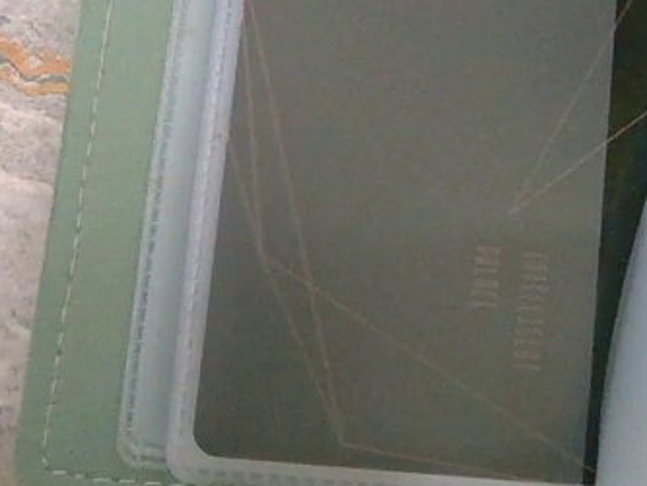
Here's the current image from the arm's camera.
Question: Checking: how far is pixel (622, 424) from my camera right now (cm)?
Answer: 9.6 cm.

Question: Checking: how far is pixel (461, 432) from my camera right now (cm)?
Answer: 9.4 cm.

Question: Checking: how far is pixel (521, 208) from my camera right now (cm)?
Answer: 9.5 cm.

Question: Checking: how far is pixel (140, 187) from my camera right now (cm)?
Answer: 10.2 cm.

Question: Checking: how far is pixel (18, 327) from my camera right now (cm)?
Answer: 10.0 cm.

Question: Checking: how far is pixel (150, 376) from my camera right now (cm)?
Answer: 10.0 cm.

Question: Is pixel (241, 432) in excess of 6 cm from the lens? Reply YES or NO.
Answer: YES.

